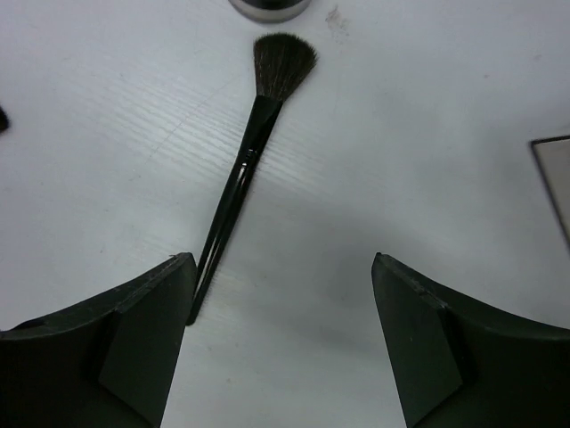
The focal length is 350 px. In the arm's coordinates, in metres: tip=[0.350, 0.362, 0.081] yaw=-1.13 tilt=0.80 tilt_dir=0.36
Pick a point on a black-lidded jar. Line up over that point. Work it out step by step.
Black-lidded jar: pixel (262, 13)
Spot straight below the gripper: (273, 238)
Offset right in the image ≈ -0.007 m
Offset up in the image ≈ 0.134 m
Image right, in the arm's axes = (cos(yaw), sin(yaw)) = (cos(-1.13), sin(-1.13)) = (0.427, -0.904)
Image up, in the arm's axes = (-sin(yaw), cos(yaw)) = (0.904, 0.427)
Move = offset right × image right + offset up × image up = -0.007 × (0.427, -0.904) + 0.134 × (0.904, 0.427) = (0.118, 0.064) m
New position = tip + move = (0.350, 0.362) + (0.118, 0.064) = (0.468, 0.426) m
Length of the move = √(0.118² + 0.064²) = 0.134 m
Already lined up (within 0.02 m)? 0.134 ≥ 0.02, so no
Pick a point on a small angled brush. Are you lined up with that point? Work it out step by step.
Small angled brush: pixel (286, 58)
Spot straight below the gripper: (273, 238)
Offset right in the image ≈ 0.008 m
Offset up in the image ≈ 0.108 m
Image right, in the arm's axes = (cos(yaw), sin(yaw)) = (cos(-1.13), sin(-1.13)) = (0.427, -0.904)
Image up, in the arm's axes = (-sin(yaw), cos(yaw)) = (0.904, 0.427)
Move = offset right × image right + offset up × image up = 0.008 × (0.427, -0.904) + 0.108 × (0.904, 0.427) = (0.101, 0.039) m
New position = tip + move = (0.350, 0.362) + (0.101, 0.039) = (0.451, 0.401) m
Length of the move = √(0.101² + 0.039²) = 0.108 m
Lined up (within 0.02 m)? 0.108 ≥ 0.02, so no
